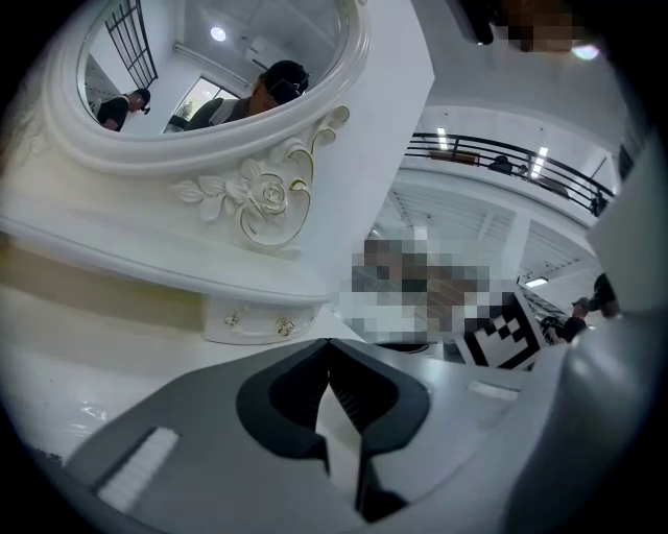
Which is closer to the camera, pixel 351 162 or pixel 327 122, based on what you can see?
pixel 327 122

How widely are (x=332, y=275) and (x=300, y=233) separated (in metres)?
0.21

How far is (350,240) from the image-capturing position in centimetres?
47.3

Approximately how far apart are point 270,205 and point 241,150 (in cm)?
9.2

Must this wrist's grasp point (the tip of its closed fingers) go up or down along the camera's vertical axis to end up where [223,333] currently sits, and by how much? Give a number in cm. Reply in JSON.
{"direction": "down", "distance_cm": 2.4}

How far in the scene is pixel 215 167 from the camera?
16.4 cm

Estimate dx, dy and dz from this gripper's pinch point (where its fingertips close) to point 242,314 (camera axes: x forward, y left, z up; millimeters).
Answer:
(51, 107, -1)

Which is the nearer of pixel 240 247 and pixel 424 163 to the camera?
pixel 240 247

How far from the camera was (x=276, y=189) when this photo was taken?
226 millimetres

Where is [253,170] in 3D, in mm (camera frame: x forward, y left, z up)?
(200, 115, 143)

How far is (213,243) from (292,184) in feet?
0.53

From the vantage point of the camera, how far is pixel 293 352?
0.284 feet

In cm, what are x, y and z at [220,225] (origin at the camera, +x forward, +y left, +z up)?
(20.6, 16.5, 6.2)

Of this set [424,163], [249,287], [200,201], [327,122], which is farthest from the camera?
[424,163]

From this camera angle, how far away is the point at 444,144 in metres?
2.11

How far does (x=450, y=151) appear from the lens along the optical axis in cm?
206.2

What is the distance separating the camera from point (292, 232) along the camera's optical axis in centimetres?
28.8

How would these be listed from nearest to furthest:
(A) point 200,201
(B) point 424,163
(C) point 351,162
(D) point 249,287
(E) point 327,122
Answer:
1. (D) point 249,287
2. (A) point 200,201
3. (E) point 327,122
4. (C) point 351,162
5. (B) point 424,163

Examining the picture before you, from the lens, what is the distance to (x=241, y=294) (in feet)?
0.45

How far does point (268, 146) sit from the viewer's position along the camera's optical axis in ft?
0.63

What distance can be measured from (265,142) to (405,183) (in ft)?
9.39

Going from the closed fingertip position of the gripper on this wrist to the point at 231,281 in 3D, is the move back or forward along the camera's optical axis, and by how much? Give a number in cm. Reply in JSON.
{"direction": "forward", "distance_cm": 2.9}

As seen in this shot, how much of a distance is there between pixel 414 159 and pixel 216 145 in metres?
3.08

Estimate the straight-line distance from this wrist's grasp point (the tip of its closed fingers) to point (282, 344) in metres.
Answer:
0.14

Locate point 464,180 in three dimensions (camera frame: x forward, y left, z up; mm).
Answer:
(1773, -2028, 1296)

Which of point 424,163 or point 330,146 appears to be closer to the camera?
point 330,146

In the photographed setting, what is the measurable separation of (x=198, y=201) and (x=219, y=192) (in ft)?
0.11
